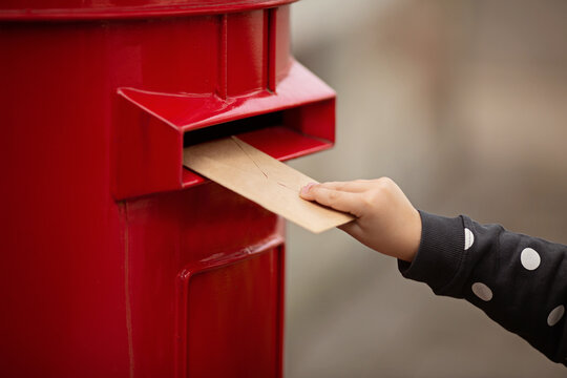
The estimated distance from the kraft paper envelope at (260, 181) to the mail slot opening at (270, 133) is 5.6 in.
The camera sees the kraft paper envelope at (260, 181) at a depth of 41.9 in.
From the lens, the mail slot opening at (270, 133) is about 47.1 in away.
